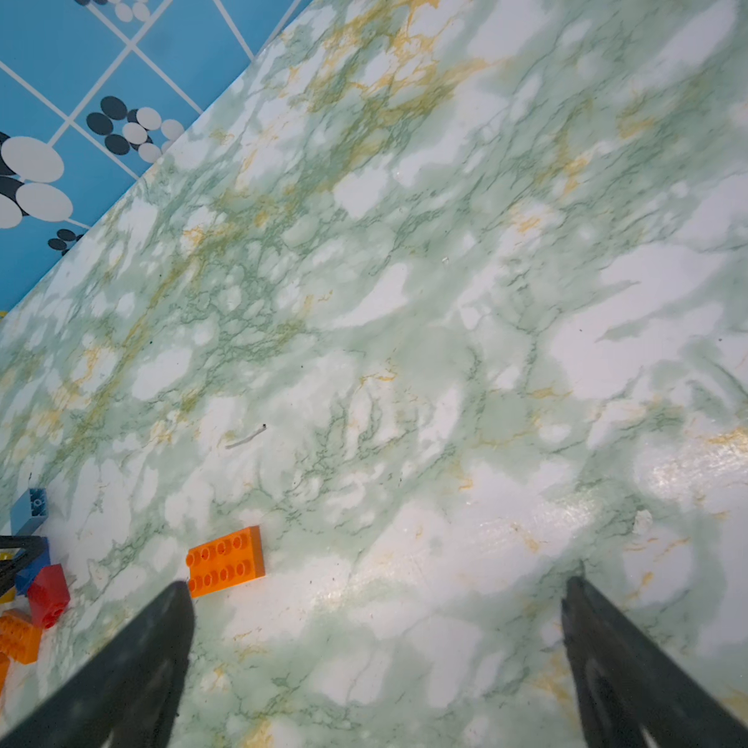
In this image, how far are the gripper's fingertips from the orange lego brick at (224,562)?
9.0 inches

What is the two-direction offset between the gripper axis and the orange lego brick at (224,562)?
left: 4.1 inches / down: 6.0 inches

